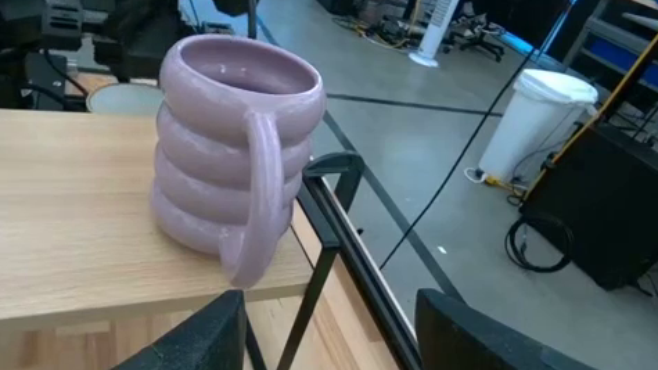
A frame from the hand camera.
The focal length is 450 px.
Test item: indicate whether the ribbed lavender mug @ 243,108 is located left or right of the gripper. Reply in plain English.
Horizontally, the ribbed lavender mug @ 243,108 is offset from the gripper to the left.
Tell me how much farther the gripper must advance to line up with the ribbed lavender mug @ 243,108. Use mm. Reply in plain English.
The ribbed lavender mug @ 243,108 lies ahead of the gripper tips, along the gripper axis, by 110 millimetres.
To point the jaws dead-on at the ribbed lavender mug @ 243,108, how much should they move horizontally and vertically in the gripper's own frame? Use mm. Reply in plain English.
The in-plane displacement from the gripper axis to the ribbed lavender mug @ 243,108 amounts to 33 millimetres left and 35 millimetres up.
